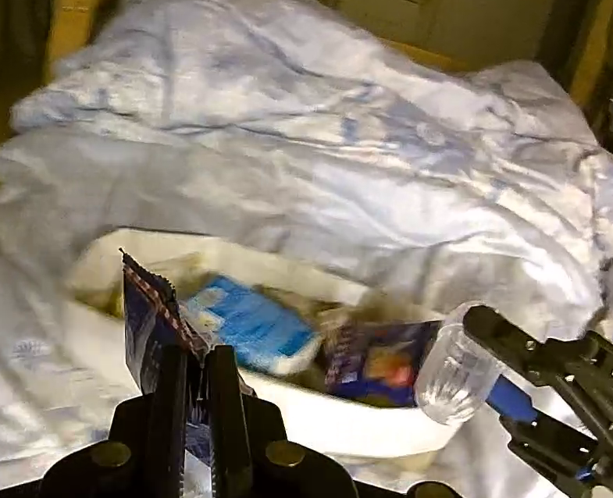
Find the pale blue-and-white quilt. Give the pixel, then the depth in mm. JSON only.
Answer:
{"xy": [266, 112], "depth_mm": 592}

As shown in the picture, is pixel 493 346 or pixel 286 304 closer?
pixel 493 346

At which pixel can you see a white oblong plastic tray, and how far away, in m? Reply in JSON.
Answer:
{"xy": [360, 421], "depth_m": 0.312}

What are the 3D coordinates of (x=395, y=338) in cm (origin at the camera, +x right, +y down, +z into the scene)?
(6.8, 6.6, 35.2)

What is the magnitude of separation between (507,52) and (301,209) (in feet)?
7.158

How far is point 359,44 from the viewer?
64.6cm

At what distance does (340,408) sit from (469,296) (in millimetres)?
254

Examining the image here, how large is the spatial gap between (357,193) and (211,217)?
0.180 meters

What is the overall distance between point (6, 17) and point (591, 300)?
6.144 feet

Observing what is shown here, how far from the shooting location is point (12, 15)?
1.367 meters

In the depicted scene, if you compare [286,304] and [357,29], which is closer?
[286,304]

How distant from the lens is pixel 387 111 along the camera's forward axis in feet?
2.068

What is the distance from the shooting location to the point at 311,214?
0.578 meters

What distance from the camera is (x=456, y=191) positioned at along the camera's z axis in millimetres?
571

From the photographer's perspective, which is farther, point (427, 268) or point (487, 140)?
point (487, 140)

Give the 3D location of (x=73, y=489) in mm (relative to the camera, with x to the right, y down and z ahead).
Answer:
(-36, 40, 64)

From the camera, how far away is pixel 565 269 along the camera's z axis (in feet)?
1.853

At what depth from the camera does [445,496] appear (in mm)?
74

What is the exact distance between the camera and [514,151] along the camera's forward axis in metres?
0.737
